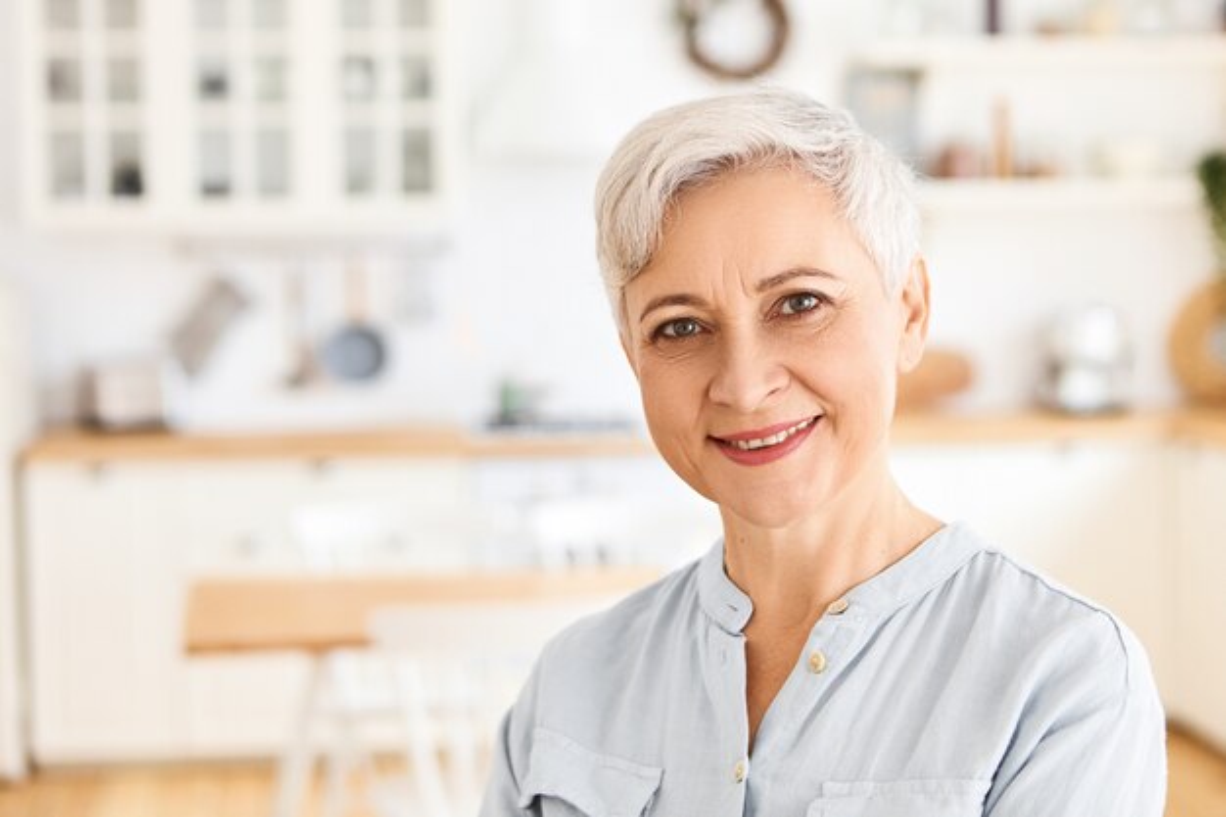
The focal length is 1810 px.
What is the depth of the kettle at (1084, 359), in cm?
540.2
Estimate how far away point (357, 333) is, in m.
5.492
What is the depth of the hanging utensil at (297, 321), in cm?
550.0
